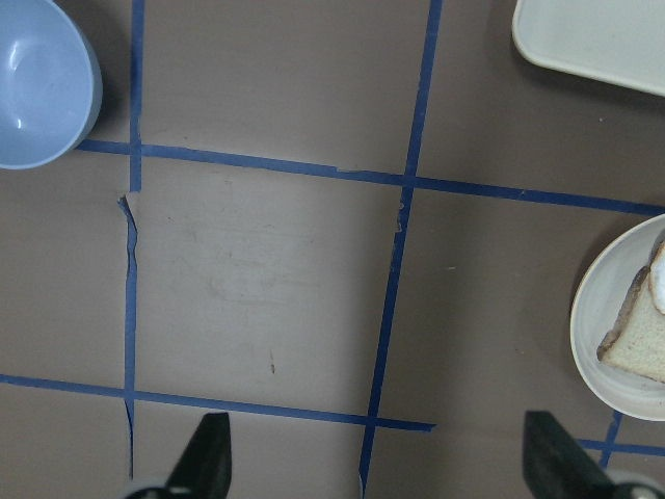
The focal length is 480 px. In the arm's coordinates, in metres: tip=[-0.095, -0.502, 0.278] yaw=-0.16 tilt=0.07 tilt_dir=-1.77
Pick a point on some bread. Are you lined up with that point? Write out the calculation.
Bread: pixel (634, 347)
Where the gripper would land: (351, 256)
Error right in the picture ≈ 0.256 m
Error up in the picture ≈ -0.085 m
Picture right, in the arm's axes = (cos(yaw), sin(yaw)) = (cos(-0.16), sin(-0.16)) = (0.987, -0.159)
Picture up, in the arm's axes = (-sin(yaw), cos(yaw)) = (0.159, 0.987)
Move = error right * picture right + error up * picture up = 0.256 * (0.987, -0.159) + (-0.085) * (0.159, 0.987) = (0.239, -0.125) m
Goal = tip + move = (-0.095, -0.502) + (0.239, -0.125) = (0.144, -0.627) m
Length of the move = sqrt(0.239^2 + (-0.125)^2) = 0.270 m
Lined up (within 0.02 m)? 0.270 >= 0.02, so no
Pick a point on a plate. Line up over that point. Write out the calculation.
Plate: pixel (636, 395)
Where the gripper would land: (351, 256)
Error right in the picture ≈ 0.269 m
Error up in the picture ≈ -0.137 m
Picture right, in the arm's axes = (cos(yaw), sin(yaw)) = (cos(-0.16), sin(-0.16)) = (0.987, -0.159)
Picture up, in the arm's axes = (-sin(yaw), cos(yaw)) = (0.159, 0.987)
Move = error right * picture right + error up * picture up = 0.269 * (0.987, -0.159) + (-0.137) * (0.159, 0.987) = (0.244, -0.178) m
Goal = tip + move = (-0.095, -0.502) + (0.244, -0.178) = (0.149, -0.680) m
Length of the move = sqrt(0.244^2 + (-0.178)^2) = 0.302 m
Lined up before the move (within 0.02 m)? 0.302 >= 0.02, so no
